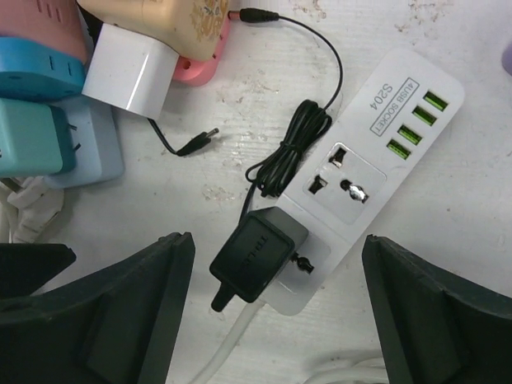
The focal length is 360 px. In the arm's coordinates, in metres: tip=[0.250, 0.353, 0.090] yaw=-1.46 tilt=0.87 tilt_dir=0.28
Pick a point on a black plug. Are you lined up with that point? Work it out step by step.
Black plug: at (255, 255)
Spot straight below the gripper: (278, 239)
Offset right in the picture ~ -0.011 m
Offset up in the picture ~ -0.007 m
Picture right, in the arm's axes = (cos(yaw), sin(yaw)) = (cos(-1.46), sin(-1.46)) = (0.111, -0.994)
Picture up, in the arm's axes = (-sin(yaw), cos(yaw)) = (0.994, 0.111)
Move = offset right * picture right + offset up * picture up = -0.011 * (0.111, -0.994) + (-0.007) * (0.994, 0.111) = (-0.008, 0.010) m
New position = tip + move = (0.250, 0.353) + (-0.008, 0.010) = (0.242, 0.363) m
Distance to move = sqrt((-0.008)**2 + 0.010**2) = 0.013 m
Lined up (within 0.02 m)? 0.013 < 0.02, so yes
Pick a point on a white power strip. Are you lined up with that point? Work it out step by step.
White power strip: at (367, 157)
Spot straight below the gripper: (278, 239)
Offset right in the picture ~ 0.038 m
Offset up in the picture ~ 0.039 m
Picture right, in the arm's axes = (cos(yaw), sin(yaw)) = (cos(-1.46), sin(-1.46)) = (0.111, -0.994)
Picture up, in the arm's axes = (-sin(yaw), cos(yaw)) = (0.994, 0.111)
Move = offset right * picture right + offset up * picture up = 0.038 * (0.111, -0.994) + 0.039 * (0.994, 0.111) = (0.043, -0.033) m
New position = tip + move = (0.250, 0.353) + (0.043, -0.033) = (0.293, 0.320) m
Distance to move = sqrt(0.043**2 + (-0.033)**2) = 0.054 m
Lined up (within 0.02 m)? 0.054 >= 0.02, so no
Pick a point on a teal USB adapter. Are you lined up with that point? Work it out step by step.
Teal USB adapter: at (15, 136)
Spot straight below the gripper: (278, 239)
Offset right in the picture ~ -0.142 m
Offset up in the picture ~ 0.049 m
Picture right, in the arm's axes = (cos(yaw), sin(yaw)) = (cos(-1.46), sin(-1.46)) = (0.111, -0.994)
Picture up, in the arm's axes = (-sin(yaw), cos(yaw)) = (0.994, 0.111)
Move = offset right * picture right + offset up * picture up = -0.142 * (0.111, -0.994) + 0.049 * (0.994, 0.111) = (0.033, 0.147) m
New position = tip + move = (0.250, 0.353) + (0.033, 0.147) = (0.283, 0.500) m
Distance to move = sqrt(0.033**2 + 0.147**2) = 0.151 m
Lined up (within 0.02 m)? 0.151 >= 0.02, so no
